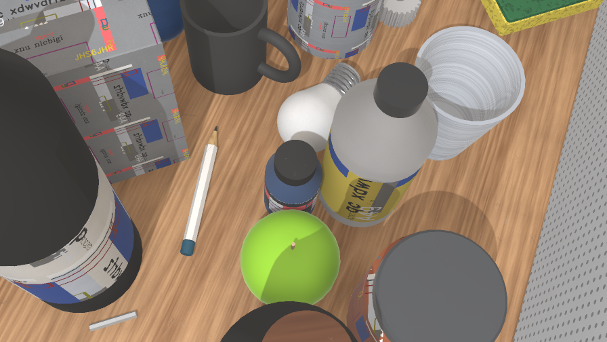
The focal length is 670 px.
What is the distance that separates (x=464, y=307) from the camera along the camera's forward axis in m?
0.40

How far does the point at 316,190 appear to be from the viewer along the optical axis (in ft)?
1.58

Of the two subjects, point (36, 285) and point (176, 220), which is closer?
point (36, 285)

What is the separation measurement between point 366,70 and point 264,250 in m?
0.21

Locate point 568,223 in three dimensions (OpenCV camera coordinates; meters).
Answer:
(0.535, 0.106, 1.342)

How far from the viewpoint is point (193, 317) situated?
0.50 metres

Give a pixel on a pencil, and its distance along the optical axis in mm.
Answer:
(199, 196), 527 mm

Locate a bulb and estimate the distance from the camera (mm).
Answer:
[316, 108], 515 mm

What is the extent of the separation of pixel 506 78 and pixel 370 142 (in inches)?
6.08

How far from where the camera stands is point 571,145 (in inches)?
59.73

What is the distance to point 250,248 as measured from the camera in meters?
0.47

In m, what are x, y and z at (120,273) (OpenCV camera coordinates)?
(-0.129, 0.072, 0.467)

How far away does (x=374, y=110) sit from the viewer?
401 millimetres

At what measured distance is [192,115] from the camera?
561 millimetres

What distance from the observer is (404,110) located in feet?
1.25

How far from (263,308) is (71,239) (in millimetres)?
118

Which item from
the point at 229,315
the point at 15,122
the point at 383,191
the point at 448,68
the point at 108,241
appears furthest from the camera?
the point at 448,68

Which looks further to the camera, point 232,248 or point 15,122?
point 232,248

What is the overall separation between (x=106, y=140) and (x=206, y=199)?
0.10 metres

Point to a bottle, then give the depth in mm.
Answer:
(292,178), 456 mm
